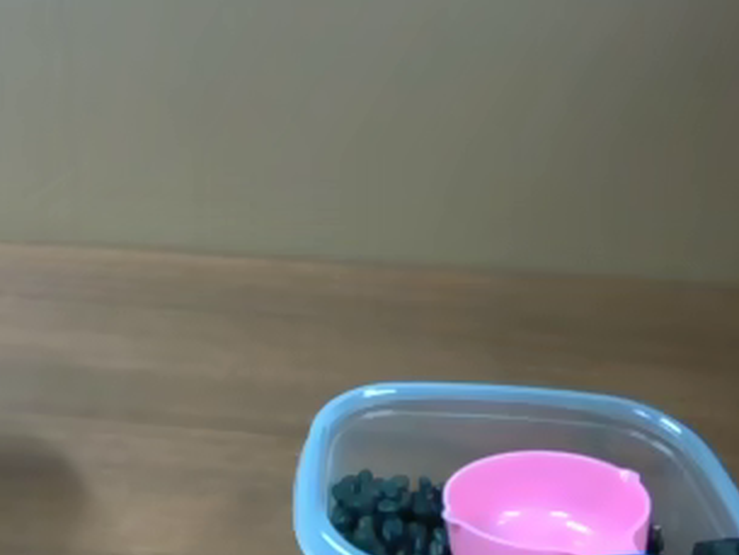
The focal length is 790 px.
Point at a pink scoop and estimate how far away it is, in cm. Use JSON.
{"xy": [546, 510], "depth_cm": 31.0}
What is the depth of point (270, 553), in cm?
34.8
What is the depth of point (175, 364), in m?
0.49
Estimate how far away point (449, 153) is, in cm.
60.4
